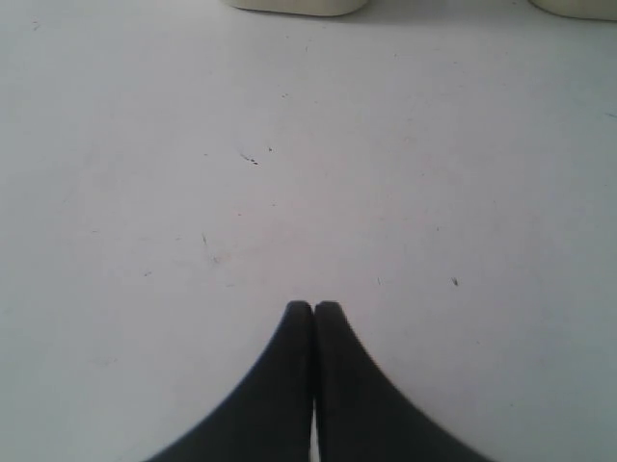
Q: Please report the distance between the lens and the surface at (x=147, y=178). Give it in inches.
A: 11.9 in
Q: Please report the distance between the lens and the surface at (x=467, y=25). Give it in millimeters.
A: 444 mm
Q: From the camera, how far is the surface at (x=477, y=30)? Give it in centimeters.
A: 43.7 cm
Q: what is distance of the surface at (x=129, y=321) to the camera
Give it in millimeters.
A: 235 mm
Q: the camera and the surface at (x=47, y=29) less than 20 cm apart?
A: no
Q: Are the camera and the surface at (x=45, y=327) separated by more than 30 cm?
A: no
